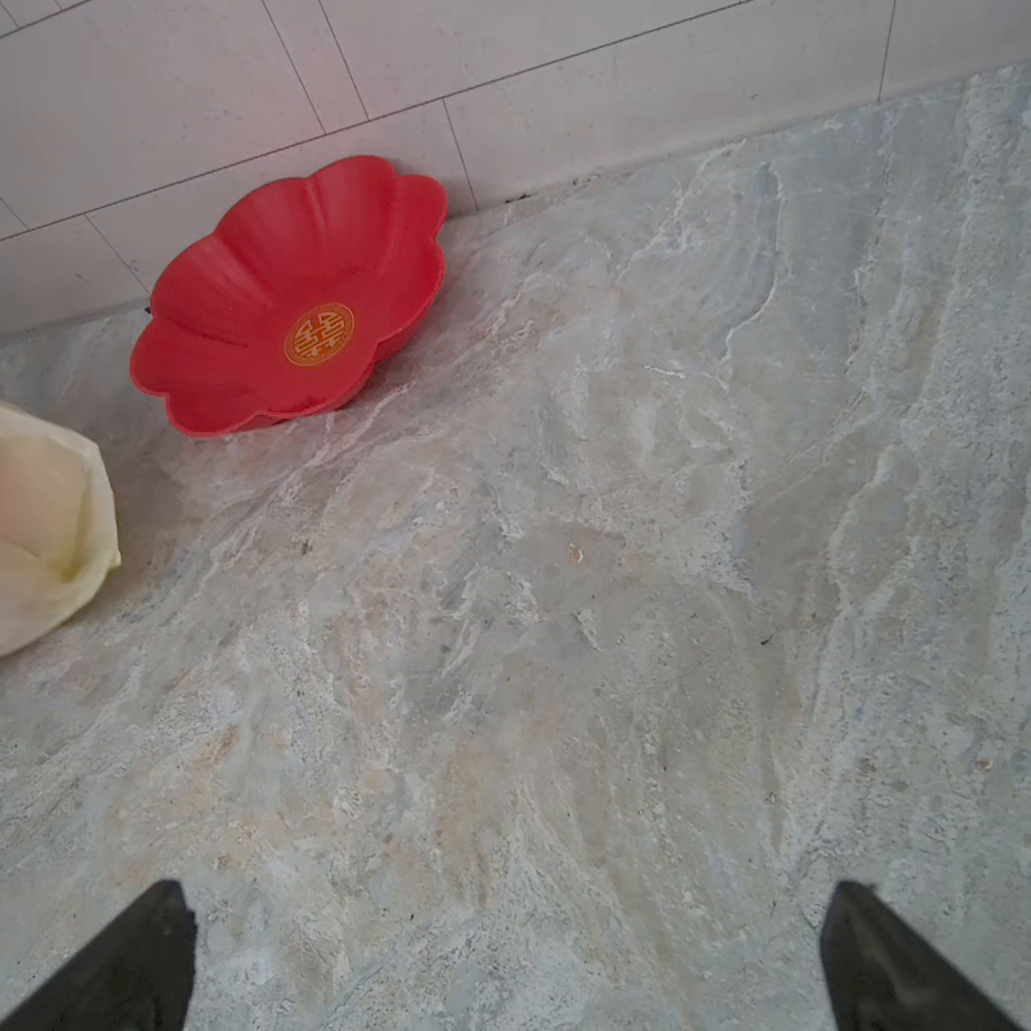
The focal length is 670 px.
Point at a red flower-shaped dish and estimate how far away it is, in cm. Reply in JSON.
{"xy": [299, 295], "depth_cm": 55.6}
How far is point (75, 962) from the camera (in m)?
0.076
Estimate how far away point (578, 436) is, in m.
0.416
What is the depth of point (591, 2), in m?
0.452
